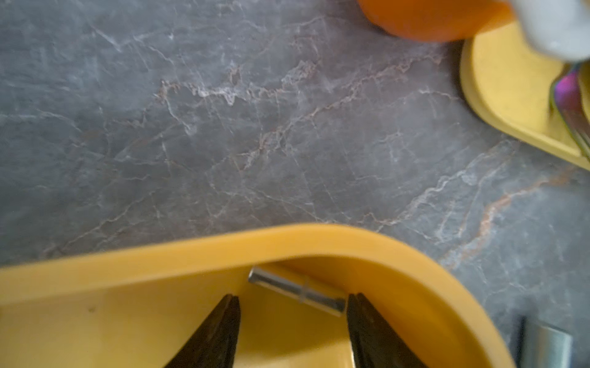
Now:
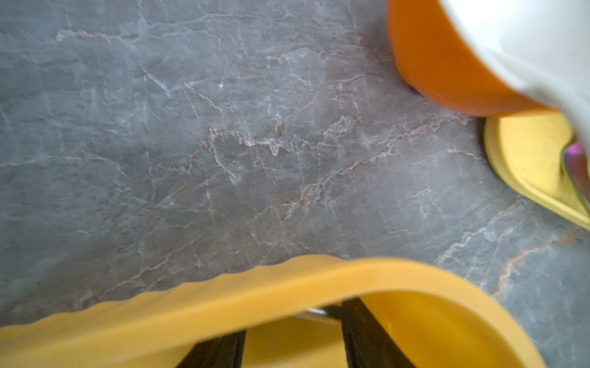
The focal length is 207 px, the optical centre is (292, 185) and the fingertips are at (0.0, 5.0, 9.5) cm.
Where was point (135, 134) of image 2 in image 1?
[88, 90]
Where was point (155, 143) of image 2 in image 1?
[108, 98]
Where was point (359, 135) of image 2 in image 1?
[320, 80]
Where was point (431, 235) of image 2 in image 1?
[403, 180]
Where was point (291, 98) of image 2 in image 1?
[246, 45]
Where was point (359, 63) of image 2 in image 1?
[317, 5]
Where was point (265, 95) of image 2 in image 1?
[218, 44]
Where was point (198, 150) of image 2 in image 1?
[151, 103]
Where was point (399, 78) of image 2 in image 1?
[362, 18]
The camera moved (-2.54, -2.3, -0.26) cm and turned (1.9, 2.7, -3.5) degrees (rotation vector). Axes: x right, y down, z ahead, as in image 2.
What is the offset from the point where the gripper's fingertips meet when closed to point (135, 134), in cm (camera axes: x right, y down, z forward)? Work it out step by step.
Match in image 1: (88, 90)
Lens distortion: small
Without the rotation = (88, 90) rotated by (-1.9, -2.7, 3.5) degrees = (78, 81)
Shift in x = 78 − 135 = -57 px
Pixels from centre = 78 − 292 = -214 px
Depth = (focal length × move right − pixels from centre × move ahead) ÷ shift = (207 × (-2.54) − (-214) × (-0.26)) ÷ (-57) = (-525.78 − 55.64) ÷ (-57) = -581.42 ÷ (-57) = 10.2 cm
Right of the camera = (x − centre x) × depth ÷ focal length = (135 − 292) × 10.2 ÷ 207 = -7.7 cm
Down from the camera = (y − centre y) × depth ÷ focal length = (134 − 185) × 10.2 ÷ 207 = -2.5 cm
Offset = (right, down, depth) − fingertips = (-7.7, -2.5, 10.2) − (0.0, 5.0, 9.5) = (-7.7, -7.5, 0.7) cm
Between the fingers? no
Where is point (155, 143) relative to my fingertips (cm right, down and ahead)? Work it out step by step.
Match in image 1: (108, 98)
Lens distortion: small
Without the rotation = (108, 98) rotated by (-1.9, -2.7, 3.5) degrees = (98, 91)
Shift in x = 98 − 155 = -57 px
Pixels from centre = 98 − 292 = -194 px
Depth = (focal length × move right − pixels from centre × move ahead) ÷ shift = (207 × (-2.54) − (-194) × (-0.26)) ÷ (-57) = (-525.78 − 50.44) ÷ (-57) = -576.22 ÷ (-57) = 10.1 cm
Right of the camera = (x − centre x) × depth ÷ focal length = (155 − 292) × 10.1 ÷ 207 = -6.7 cm
Down from the camera = (y − centre y) × depth ÷ focal length = (143 − 185) × 10.1 ÷ 207 = -2.0 cm
Offset = (right, down, depth) − fingertips = (-6.7, -2.0, 10.1) − (0.0, 5.0, 9.5) = (-6.7, -7.0, 0.6) cm
Between the fingers? no
